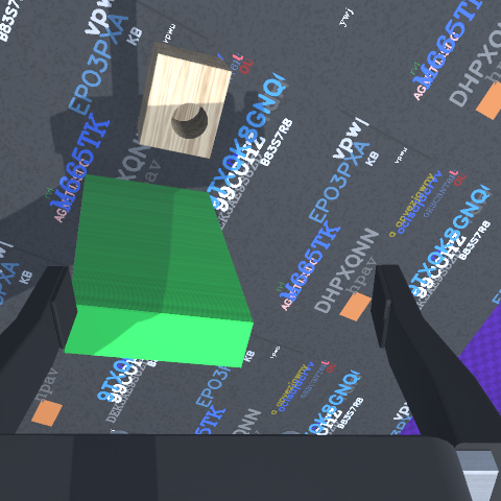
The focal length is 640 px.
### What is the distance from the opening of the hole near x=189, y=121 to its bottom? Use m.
around 0.05 metres

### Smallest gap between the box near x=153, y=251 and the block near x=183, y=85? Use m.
around 0.05 metres

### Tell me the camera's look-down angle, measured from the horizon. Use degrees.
around 61°

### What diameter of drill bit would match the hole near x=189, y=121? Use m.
around 0.03 metres

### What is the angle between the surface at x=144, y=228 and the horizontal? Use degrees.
around 90°

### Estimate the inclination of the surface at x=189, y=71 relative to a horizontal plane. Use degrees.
around 0°

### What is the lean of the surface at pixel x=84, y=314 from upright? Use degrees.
around 90°

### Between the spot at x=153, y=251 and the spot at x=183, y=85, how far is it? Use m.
around 0.12 metres

